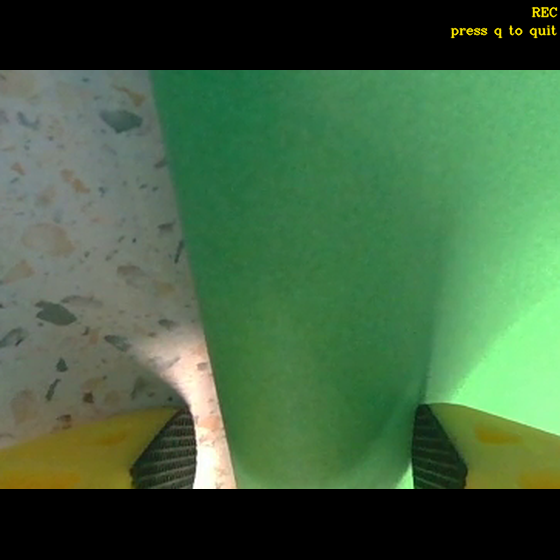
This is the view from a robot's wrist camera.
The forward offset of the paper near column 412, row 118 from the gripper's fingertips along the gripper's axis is 0.009 m.
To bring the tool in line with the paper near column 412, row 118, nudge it right.
